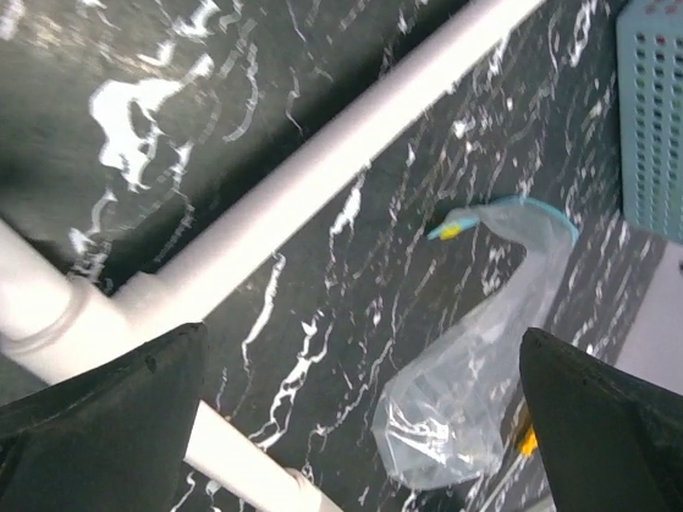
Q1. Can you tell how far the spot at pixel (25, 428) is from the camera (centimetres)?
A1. 7.7cm

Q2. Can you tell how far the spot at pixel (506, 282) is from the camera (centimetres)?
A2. 45.2cm

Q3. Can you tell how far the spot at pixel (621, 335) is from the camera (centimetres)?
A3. 79.4cm

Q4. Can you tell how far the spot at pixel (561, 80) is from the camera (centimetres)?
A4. 39.8cm

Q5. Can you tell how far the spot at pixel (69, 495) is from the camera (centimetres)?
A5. 8.3cm

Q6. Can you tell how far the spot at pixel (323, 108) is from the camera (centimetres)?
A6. 25.2cm

